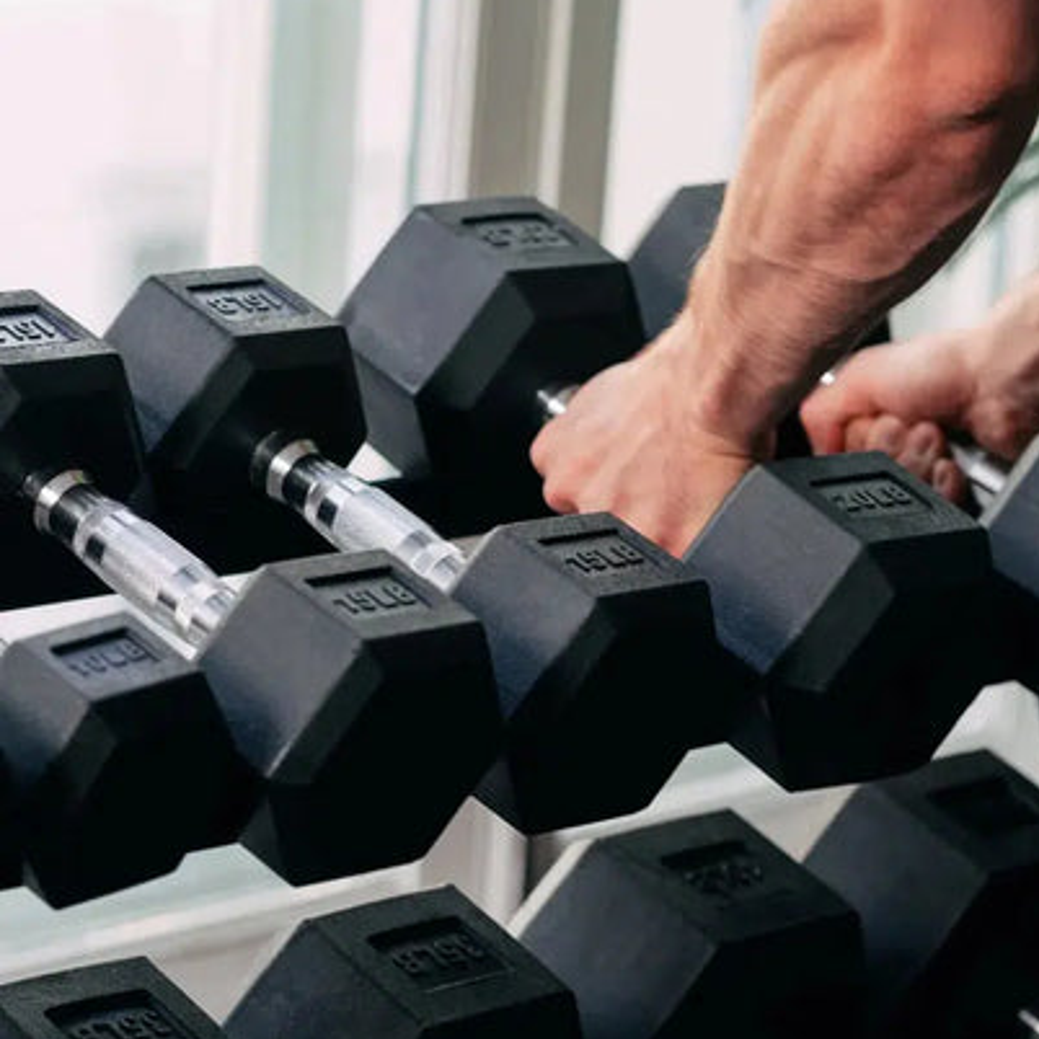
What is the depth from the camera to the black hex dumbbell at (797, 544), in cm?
174.0
